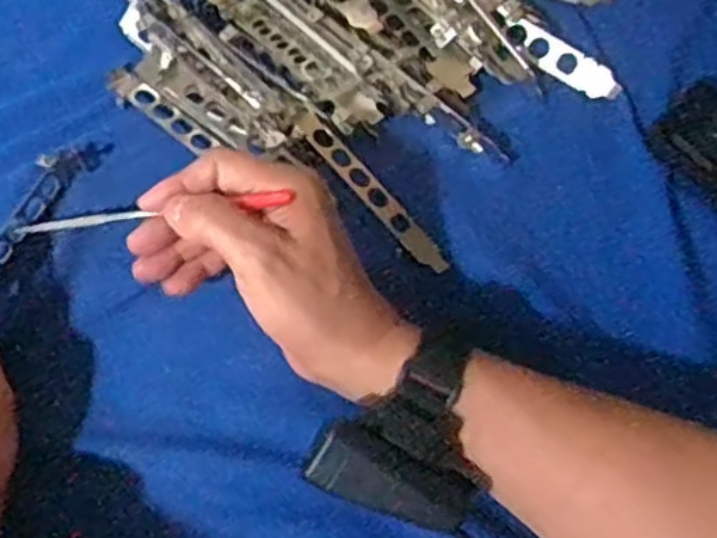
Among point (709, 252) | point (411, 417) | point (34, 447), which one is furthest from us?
point (709, 252)

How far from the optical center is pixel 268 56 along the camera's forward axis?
0.489m

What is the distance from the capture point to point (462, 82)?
487mm

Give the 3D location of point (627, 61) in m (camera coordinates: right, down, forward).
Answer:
(0.164, -0.127, 0.508)

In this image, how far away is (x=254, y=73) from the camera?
0.481 m

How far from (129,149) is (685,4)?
35.1 cm

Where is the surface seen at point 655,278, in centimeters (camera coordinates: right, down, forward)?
(16.3, 0.5, 46.0)

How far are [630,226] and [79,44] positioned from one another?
345 millimetres

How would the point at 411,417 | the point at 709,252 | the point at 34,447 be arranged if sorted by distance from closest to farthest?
the point at 411,417, the point at 34,447, the point at 709,252

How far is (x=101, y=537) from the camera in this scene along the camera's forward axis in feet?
1.296

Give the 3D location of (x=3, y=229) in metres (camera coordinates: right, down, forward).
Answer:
(-0.195, -0.022, 0.442)

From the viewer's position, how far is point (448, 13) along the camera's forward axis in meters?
0.497

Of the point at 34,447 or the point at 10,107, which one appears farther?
the point at 10,107

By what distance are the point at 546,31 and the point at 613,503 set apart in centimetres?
28.7

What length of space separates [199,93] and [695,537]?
33.8 centimetres

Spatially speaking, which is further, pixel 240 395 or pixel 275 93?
pixel 275 93

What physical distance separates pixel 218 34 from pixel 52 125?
0.114m

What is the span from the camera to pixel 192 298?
0.442 m

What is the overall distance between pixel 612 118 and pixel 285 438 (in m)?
0.264

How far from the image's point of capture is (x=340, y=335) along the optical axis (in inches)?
14.38

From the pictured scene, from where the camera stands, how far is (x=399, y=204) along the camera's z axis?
1.511 feet

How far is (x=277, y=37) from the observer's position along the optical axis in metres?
0.502
